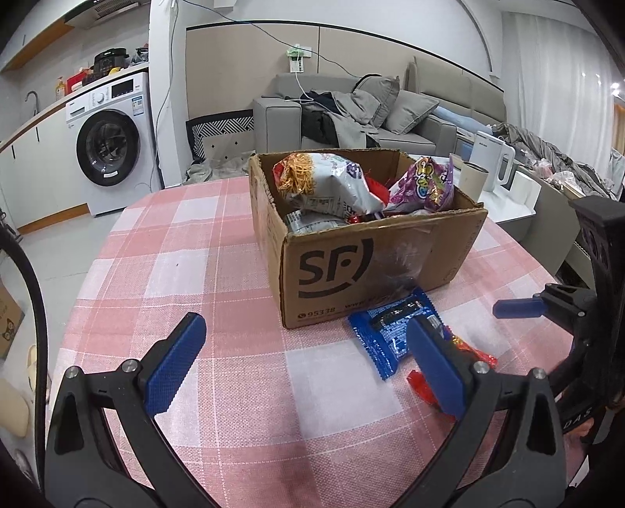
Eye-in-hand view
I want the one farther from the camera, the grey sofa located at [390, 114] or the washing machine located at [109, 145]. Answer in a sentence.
Seen from the camera, of the grey sofa located at [390, 114] and the washing machine located at [109, 145] the further one is the grey sofa.
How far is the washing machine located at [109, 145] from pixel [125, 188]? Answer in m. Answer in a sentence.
The distance from the washing machine located at [109, 145] to pixel [125, 188] is 0.311 meters.
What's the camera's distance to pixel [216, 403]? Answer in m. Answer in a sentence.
From where the picture was taken, pixel [216, 403] is about 0.143 meters away.
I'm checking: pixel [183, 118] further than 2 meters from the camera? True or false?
false
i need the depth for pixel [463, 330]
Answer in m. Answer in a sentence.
Measured from the camera, pixel [463, 330] is 0.195 meters away.
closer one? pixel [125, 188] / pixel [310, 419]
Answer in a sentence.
Out of pixel [125, 188] and pixel [310, 419], closest to the camera is pixel [310, 419].
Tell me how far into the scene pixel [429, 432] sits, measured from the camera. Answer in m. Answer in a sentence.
Measured from the camera, pixel [429, 432] is 0.121 meters away.
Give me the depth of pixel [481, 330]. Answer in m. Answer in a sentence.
The range from the camera to pixel [481, 330] is 0.190 meters.
